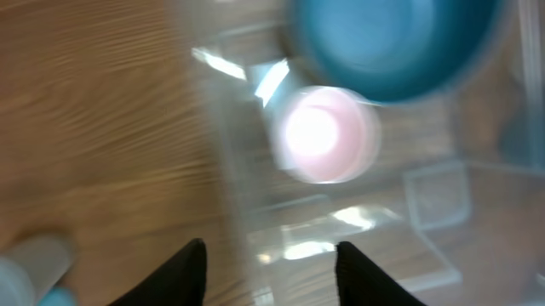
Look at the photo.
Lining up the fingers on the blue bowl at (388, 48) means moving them 0.122 metres to the right and 0.045 metres up.
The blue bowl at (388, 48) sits 0.291 metres from the camera.
